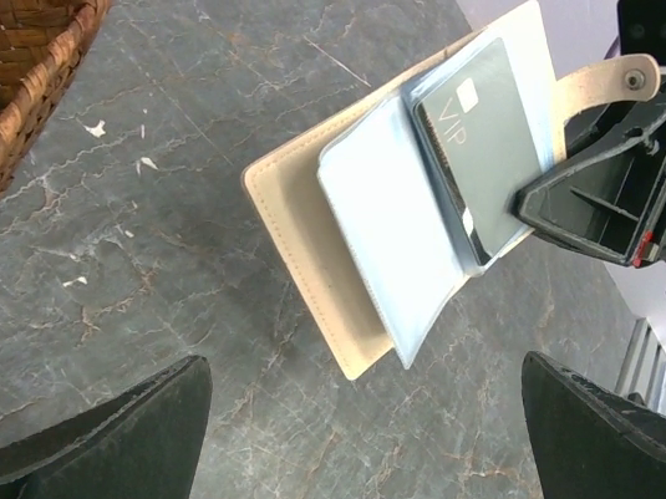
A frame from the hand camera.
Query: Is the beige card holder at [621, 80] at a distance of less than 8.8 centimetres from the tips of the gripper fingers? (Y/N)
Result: N
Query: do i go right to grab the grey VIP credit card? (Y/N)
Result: Y
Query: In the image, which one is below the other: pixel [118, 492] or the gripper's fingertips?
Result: Pixel [118, 492].
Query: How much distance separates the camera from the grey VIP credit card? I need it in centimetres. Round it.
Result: Approximately 22 centimetres.
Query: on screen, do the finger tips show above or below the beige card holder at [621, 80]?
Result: Below.
